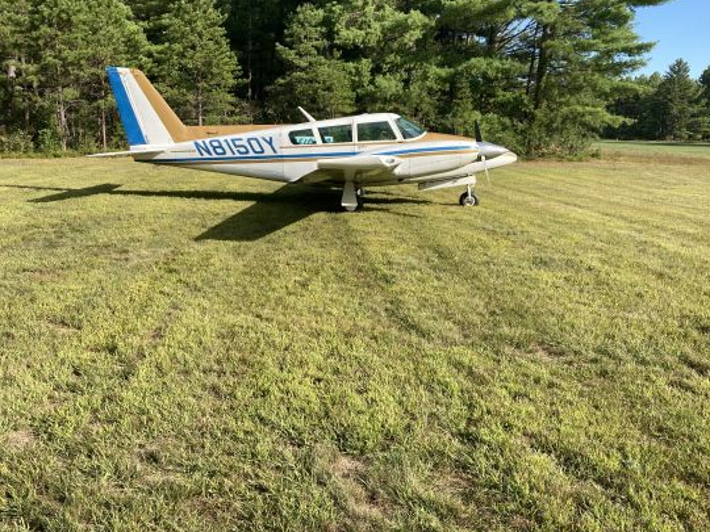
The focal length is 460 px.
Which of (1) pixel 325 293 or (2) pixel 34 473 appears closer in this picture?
(2) pixel 34 473

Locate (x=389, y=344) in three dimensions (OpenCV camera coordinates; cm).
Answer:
(29, 66, 392)

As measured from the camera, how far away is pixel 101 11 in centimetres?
2407

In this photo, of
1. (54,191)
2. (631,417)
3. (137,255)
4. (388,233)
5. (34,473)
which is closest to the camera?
(34,473)

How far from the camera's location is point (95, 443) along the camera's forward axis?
8.62 ft

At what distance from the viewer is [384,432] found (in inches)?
111

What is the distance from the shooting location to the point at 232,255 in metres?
6.41

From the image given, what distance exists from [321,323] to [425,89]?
25.3m

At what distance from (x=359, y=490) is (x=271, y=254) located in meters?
4.48

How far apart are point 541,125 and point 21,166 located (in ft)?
84.0

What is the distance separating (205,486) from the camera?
2.39m

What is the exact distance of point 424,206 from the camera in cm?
1019

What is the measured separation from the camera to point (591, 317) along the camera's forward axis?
456 centimetres

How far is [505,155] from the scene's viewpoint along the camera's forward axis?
407 inches

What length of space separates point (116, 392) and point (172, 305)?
1.61m

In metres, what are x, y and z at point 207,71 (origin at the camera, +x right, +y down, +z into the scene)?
(-9.39, -12.34, 28.32)

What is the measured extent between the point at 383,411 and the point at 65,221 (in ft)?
25.3

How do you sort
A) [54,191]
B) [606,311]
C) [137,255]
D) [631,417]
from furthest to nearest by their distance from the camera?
[54,191], [137,255], [606,311], [631,417]

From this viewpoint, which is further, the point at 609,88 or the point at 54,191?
the point at 609,88

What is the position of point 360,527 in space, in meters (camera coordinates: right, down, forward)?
(0.02, 1.21, 2.19)

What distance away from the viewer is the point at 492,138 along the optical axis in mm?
26278

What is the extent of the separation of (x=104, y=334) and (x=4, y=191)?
1008cm

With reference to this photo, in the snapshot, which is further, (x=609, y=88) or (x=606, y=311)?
(x=609, y=88)
